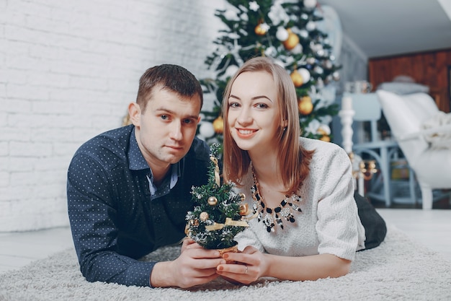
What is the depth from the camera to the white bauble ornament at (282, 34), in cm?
319.3
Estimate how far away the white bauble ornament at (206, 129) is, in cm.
316.6
